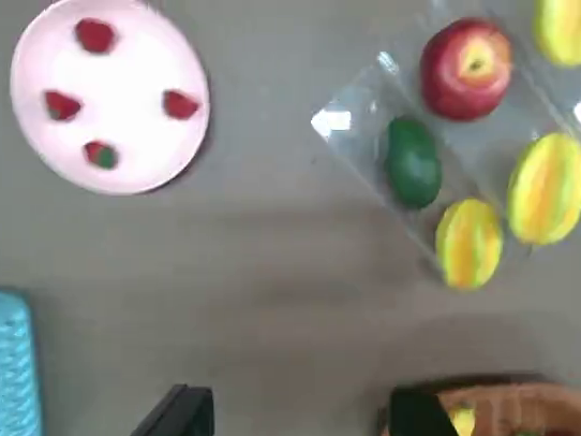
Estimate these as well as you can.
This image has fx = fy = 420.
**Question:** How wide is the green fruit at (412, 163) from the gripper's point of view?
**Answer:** Close to 2.2 in.

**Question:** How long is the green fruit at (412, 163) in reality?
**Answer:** 3.8 in.

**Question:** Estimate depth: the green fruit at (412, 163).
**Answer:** That's 16.7 in.

